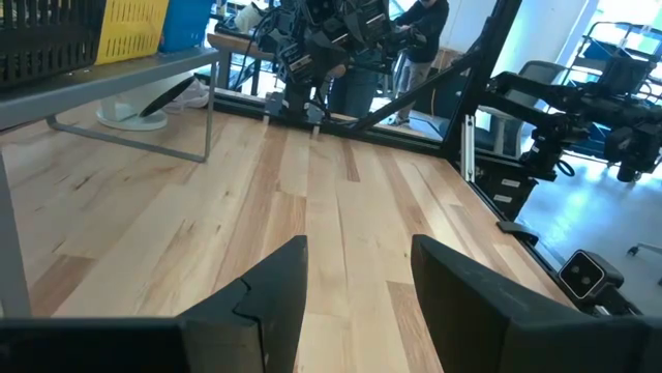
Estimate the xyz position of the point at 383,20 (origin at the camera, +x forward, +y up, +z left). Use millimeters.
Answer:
(546, 277, -82)

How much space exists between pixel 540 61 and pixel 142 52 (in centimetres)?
281.6

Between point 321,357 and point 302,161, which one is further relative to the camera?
point 302,161

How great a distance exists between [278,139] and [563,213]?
3361mm

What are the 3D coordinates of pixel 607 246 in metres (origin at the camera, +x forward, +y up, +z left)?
(2.696, -0.458, -2.236)

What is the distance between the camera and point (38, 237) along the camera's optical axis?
29.1 cm

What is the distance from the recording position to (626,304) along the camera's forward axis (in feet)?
1.138

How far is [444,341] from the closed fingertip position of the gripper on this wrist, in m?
0.037

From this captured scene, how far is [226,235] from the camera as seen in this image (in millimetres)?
353

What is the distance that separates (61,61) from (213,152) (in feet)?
1.091

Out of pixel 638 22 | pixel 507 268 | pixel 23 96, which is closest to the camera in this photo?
pixel 23 96

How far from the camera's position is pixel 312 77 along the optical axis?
0.557 metres

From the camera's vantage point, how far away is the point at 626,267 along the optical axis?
7.987 ft

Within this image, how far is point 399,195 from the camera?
0.545 m

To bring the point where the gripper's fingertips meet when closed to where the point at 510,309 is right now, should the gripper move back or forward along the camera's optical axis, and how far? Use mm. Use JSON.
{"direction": "back", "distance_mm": 49}

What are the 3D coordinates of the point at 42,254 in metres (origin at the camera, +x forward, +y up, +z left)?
(0.276, -0.054, 0.242)

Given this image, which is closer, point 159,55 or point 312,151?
point 159,55

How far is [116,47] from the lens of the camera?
253mm

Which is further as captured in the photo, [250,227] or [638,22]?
[638,22]

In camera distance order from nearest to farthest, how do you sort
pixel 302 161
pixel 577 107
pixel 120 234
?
1. pixel 120 234
2. pixel 302 161
3. pixel 577 107

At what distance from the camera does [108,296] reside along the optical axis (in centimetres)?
25.6

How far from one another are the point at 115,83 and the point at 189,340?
26.1cm

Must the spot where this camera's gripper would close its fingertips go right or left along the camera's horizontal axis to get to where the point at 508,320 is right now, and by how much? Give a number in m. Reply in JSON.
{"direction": "right", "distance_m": 0.020}

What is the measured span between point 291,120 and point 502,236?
46.0 cm

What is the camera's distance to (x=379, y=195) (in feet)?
1.730

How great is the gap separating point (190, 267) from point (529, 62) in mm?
2887

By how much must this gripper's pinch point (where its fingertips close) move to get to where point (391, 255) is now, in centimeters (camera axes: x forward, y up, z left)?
(28.2, -5.8, -5.8)
